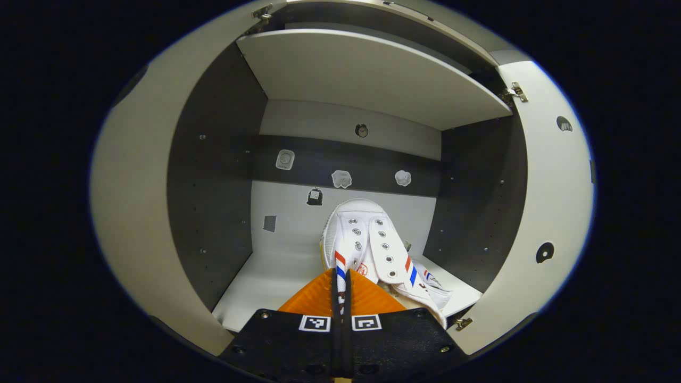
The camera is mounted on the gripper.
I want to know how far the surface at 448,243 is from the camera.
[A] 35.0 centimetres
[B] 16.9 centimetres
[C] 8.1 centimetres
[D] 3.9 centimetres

[A]

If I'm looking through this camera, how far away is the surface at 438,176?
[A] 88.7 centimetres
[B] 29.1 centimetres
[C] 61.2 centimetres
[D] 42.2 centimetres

[D]

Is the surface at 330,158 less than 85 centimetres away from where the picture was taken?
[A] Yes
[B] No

[A]

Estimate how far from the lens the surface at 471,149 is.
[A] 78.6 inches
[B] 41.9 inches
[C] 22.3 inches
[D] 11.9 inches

[D]

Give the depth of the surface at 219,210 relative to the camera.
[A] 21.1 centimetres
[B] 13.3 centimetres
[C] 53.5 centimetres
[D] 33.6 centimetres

[A]

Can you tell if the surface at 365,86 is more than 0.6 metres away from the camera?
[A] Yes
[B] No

[B]

